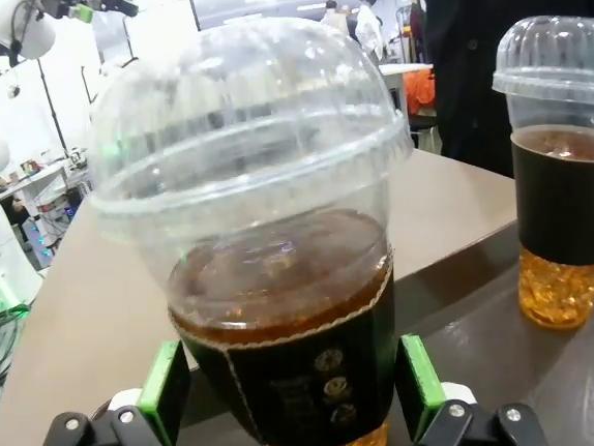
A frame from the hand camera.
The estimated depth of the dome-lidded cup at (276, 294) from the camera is 79 mm.
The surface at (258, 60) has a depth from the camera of 76 mm.
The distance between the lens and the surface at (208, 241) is 76 mm.
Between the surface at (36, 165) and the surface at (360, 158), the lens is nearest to the surface at (360, 158).
